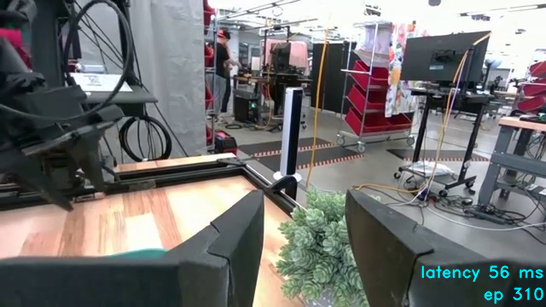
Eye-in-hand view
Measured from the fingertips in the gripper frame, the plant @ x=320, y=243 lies 31 mm to the right, 120 mm down and 126 mm forward.
